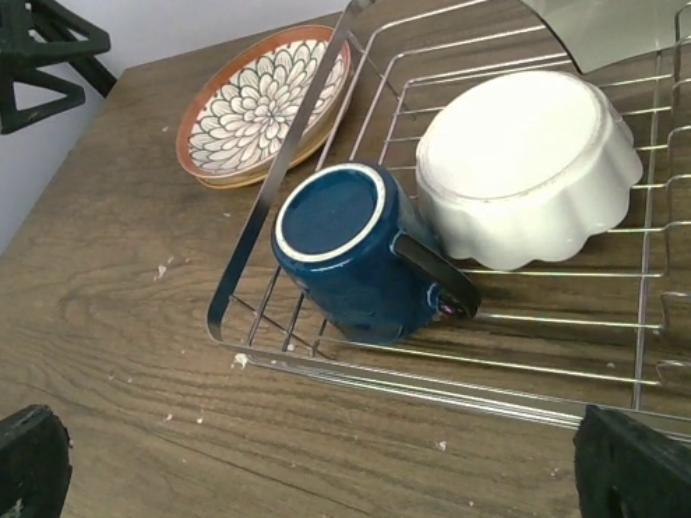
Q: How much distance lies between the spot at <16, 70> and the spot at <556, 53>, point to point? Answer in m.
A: Approx. 0.42 m
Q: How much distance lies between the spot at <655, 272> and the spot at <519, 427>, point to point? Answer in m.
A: Approx. 0.12 m
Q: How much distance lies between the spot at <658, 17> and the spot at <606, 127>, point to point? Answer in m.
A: Approx. 0.08 m
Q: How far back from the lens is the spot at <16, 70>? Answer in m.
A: Approx. 0.37 m
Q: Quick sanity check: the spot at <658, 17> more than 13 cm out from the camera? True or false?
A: True
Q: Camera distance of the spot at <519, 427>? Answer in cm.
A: Approx. 32 cm
